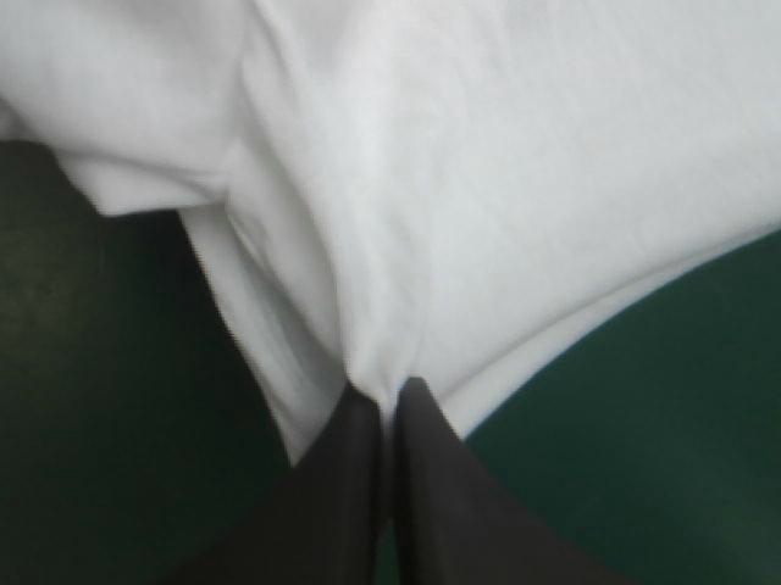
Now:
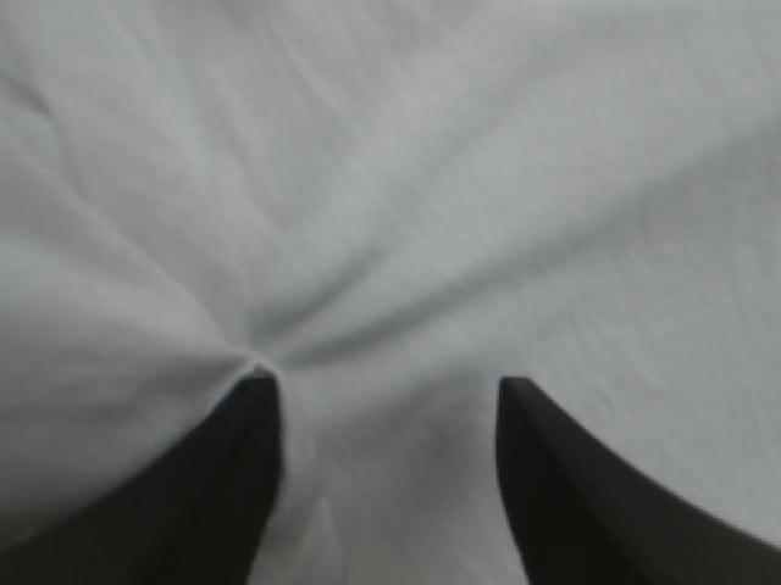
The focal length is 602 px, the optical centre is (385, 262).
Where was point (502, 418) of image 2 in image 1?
on the gripper
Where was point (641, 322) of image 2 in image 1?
out of view
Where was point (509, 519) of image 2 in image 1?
on the gripper
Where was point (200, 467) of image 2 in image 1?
on the gripper
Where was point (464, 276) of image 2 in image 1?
out of view
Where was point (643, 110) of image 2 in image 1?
out of view
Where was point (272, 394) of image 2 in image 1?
on the gripper
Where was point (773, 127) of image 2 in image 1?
out of view
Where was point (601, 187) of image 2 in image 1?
out of view
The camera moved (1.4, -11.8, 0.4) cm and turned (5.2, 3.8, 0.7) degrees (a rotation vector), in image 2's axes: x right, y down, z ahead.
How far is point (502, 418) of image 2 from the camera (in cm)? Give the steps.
In image 1: it moves with the camera, so can't triangulate
Depth ~ 11.4 cm
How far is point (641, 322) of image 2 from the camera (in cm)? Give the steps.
In image 1: out of view, so can't triangulate
Depth ~ 14.7 cm
